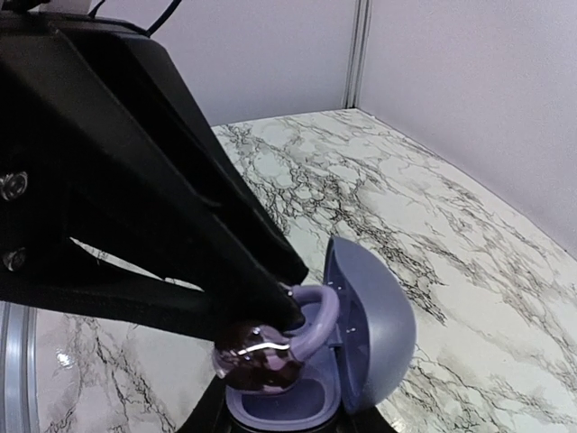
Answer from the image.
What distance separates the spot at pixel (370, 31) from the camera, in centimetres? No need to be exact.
69 centimetres.

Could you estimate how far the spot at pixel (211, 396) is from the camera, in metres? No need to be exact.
0.07 metres.

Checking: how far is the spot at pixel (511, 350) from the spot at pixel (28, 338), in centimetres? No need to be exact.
49 centimetres.

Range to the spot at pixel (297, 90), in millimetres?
744 millimetres.

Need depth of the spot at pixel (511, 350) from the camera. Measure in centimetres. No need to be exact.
24 centimetres.

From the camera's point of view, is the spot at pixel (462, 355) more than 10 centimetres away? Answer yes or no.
Yes.

